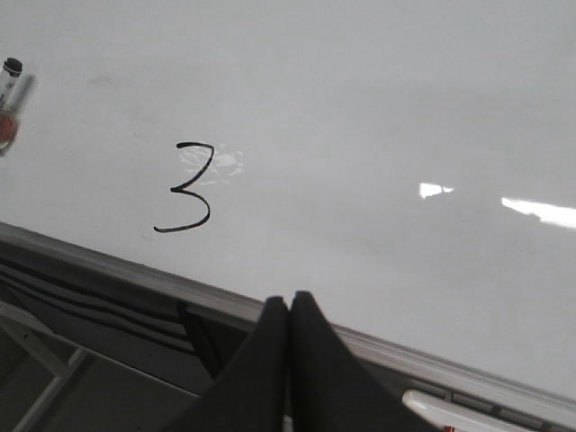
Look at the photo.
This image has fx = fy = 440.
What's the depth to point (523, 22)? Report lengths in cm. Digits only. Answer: 25.2
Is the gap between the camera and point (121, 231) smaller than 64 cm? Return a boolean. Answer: true
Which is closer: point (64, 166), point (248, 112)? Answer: point (248, 112)
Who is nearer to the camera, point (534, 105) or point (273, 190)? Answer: point (534, 105)
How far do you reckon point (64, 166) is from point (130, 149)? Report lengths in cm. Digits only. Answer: 8.1
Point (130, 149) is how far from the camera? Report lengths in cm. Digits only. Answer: 38.5
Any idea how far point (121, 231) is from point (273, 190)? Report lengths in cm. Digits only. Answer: 15.9
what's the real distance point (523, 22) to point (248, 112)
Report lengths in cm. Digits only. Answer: 18.5
